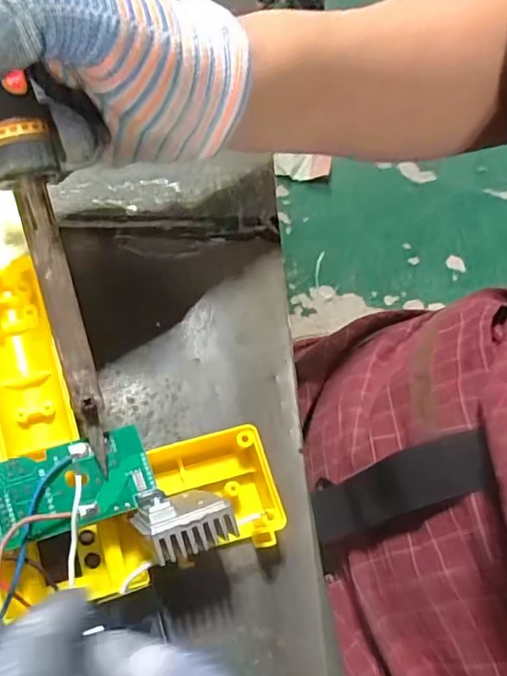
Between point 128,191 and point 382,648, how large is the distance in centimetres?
29.9

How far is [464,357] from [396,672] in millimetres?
181

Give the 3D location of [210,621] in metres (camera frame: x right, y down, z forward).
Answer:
(-0.018, 0.119, 0.210)

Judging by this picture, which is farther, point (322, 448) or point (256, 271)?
point (322, 448)

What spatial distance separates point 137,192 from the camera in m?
0.307

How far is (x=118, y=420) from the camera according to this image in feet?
0.802

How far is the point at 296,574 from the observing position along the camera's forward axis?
0.759 feet

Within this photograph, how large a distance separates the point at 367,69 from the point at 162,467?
0.202 meters

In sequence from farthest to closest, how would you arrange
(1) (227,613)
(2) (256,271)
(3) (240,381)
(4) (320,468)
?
(4) (320,468), (2) (256,271), (3) (240,381), (1) (227,613)

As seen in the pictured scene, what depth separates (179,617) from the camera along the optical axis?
0.683ft

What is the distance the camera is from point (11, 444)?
0.211m

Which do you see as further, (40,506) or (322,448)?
(322,448)

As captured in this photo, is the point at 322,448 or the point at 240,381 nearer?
the point at 240,381

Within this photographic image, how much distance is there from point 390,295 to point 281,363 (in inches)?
41.00

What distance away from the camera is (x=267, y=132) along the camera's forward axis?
0.275 m

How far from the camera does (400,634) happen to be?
304 mm

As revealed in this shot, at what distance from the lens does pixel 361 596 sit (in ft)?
1.060

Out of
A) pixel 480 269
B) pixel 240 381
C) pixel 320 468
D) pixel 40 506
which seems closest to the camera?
pixel 40 506

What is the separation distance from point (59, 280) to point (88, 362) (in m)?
0.031

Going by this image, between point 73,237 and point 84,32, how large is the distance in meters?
0.122

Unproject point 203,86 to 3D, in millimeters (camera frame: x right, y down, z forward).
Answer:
(-22, -92, 223)

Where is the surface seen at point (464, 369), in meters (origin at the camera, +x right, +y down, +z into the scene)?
(0.109, 0.022, 0.318)

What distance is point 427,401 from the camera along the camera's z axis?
0.323 m
